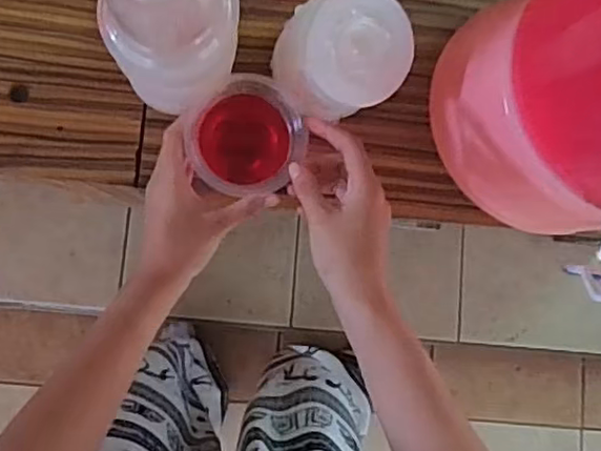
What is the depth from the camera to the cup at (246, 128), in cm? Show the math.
Edges: (244, 73), (244, 197)
Physical span across the view ≈ 10.0 cm
Apparent span = 197 − 73 = 124 px
Focal length ≈ 650 px
Depth = focal length × physical span ÷ apparent span = 650 × 10.0 ÷ 124 = 52.4 cm
